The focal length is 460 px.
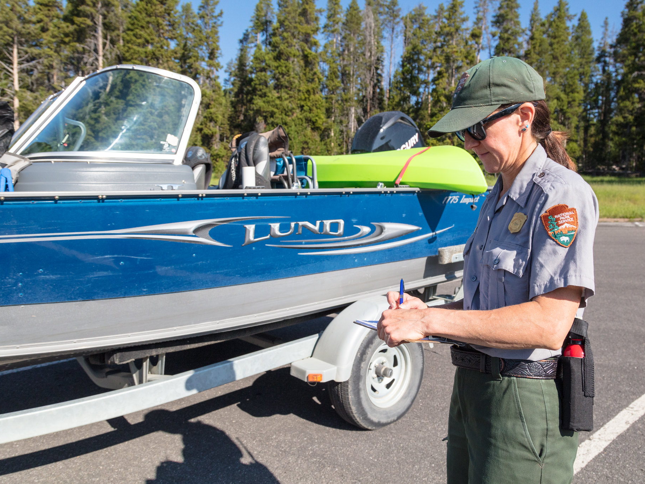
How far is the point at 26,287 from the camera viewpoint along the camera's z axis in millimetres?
2278

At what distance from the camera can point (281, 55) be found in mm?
38129

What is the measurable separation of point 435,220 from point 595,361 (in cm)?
235

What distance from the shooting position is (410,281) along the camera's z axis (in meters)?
4.19

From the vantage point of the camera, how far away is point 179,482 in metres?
2.82

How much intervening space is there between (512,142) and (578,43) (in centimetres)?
7363

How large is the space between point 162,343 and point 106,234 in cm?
81

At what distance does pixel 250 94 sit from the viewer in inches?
1543

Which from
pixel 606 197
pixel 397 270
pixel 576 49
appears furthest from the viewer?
pixel 576 49

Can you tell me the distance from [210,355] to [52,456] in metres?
1.78

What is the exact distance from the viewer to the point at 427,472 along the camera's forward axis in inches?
117

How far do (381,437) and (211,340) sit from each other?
1.45 m

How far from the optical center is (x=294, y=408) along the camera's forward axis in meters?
3.80

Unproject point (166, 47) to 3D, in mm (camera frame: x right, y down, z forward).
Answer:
(-11785, -14708, 34515)

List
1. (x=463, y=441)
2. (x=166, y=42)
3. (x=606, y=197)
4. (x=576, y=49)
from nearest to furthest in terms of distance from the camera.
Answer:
(x=463, y=441) → (x=606, y=197) → (x=166, y=42) → (x=576, y=49)

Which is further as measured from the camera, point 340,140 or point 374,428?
point 340,140

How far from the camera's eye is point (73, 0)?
33.8 m

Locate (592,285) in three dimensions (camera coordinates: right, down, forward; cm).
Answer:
(68, 11, 120)

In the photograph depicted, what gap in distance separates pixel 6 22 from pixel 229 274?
3598 cm

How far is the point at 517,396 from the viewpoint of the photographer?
1.37 m

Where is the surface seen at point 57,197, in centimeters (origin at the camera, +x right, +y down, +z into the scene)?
(-133, -22, 228)

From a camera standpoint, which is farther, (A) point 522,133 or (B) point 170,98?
(B) point 170,98

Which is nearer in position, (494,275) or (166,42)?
(494,275)
